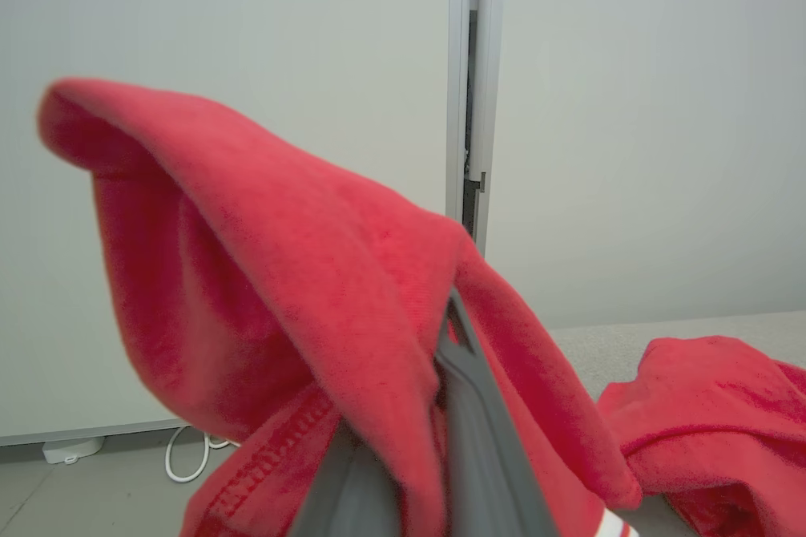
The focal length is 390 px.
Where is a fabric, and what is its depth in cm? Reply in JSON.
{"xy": [740, 432], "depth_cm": 20.5}
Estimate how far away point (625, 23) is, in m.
0.591
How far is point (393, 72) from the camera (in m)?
0.566
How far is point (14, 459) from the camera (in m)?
0.712
